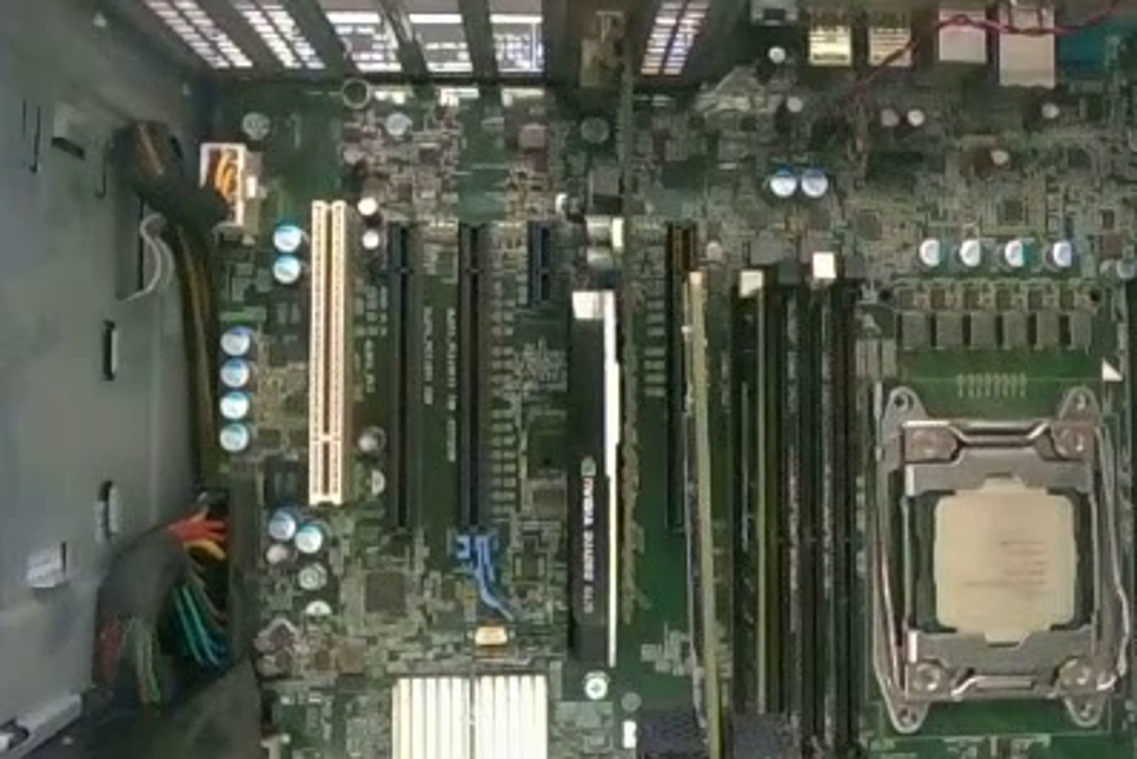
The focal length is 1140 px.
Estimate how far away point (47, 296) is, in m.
0.237
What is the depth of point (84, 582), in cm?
25.4
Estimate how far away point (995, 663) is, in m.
0.336
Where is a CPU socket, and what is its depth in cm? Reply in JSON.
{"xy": [995, 548], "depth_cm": 33.6}
